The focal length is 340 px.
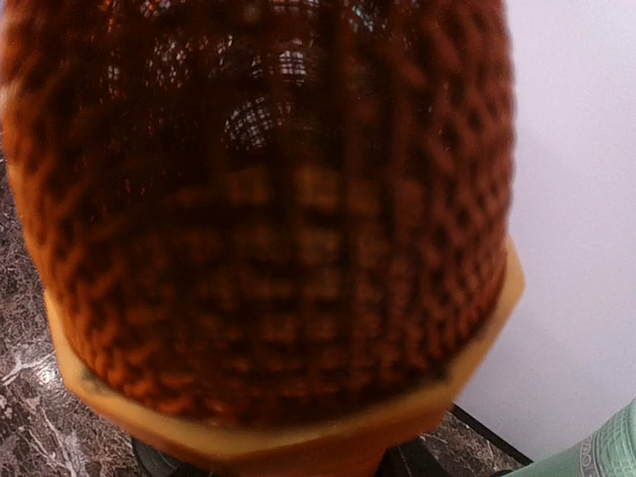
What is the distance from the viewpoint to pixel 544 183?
0.912ft

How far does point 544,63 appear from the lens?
0.23 m

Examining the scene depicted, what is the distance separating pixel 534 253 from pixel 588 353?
0.529 ft

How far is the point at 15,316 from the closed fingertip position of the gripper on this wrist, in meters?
0.35

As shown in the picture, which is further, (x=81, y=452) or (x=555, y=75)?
(x=555, y=75)

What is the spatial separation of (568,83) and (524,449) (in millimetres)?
519

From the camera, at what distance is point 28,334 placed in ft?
0.84

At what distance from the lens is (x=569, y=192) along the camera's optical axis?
0.27 metres

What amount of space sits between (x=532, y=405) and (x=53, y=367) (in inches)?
23.00

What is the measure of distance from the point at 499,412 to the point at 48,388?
55.9 cm

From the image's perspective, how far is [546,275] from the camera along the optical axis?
308mm

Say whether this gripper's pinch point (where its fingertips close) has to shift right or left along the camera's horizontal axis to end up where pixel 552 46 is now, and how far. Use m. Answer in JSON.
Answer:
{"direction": "right", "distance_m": 0.223}

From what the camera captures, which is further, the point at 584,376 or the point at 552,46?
the point at 584,376

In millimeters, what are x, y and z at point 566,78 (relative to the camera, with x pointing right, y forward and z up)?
(238, 227, 149)

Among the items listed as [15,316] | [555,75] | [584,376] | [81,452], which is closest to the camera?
[81,452]

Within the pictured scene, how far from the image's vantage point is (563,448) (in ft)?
1.18

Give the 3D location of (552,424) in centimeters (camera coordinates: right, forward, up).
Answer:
(35.5, 35.8, -27.1)

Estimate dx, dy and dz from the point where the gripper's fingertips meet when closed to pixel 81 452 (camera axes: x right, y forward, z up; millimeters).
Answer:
(-200, 118, -135)

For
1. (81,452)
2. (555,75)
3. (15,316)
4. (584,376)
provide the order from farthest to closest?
(584,376) > (15,316) > (555,75) > (81,452)

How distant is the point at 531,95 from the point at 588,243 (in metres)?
0.16

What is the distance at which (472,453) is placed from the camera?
0.205 ft

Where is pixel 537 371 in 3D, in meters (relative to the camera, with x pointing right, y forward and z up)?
(0.294, 0.348, -0.169)

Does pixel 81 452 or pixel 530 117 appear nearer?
pixel 81 452

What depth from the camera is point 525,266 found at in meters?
0.32

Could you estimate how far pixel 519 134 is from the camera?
10.79 inches

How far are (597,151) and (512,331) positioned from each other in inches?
8.98

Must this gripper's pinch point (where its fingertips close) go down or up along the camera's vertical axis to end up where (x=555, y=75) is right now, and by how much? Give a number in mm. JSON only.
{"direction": "up", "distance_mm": 204}
